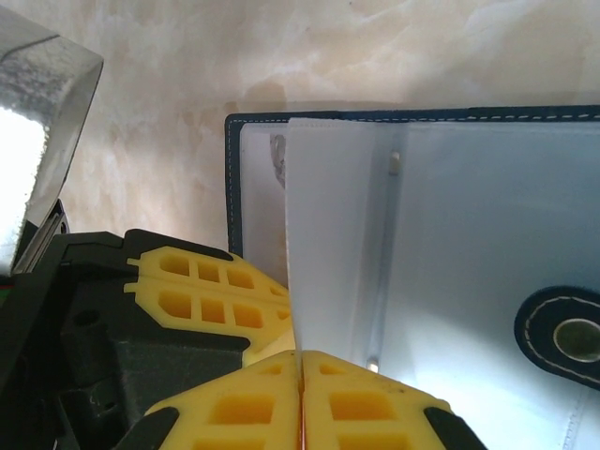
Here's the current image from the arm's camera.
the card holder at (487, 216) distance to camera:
0.104 m
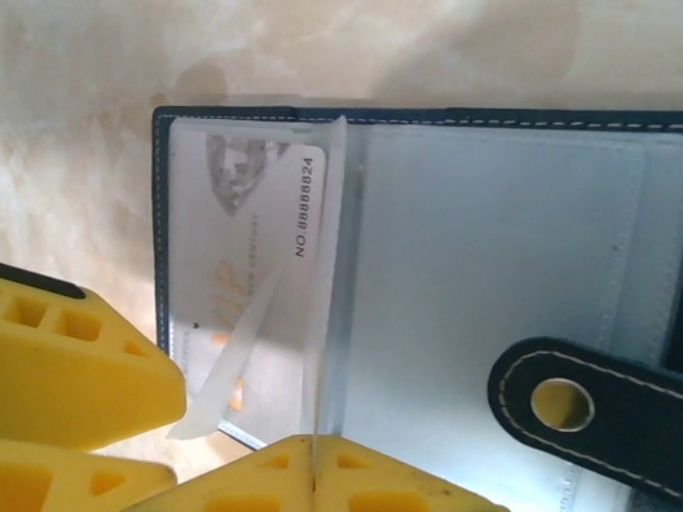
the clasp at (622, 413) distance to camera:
0.082 m
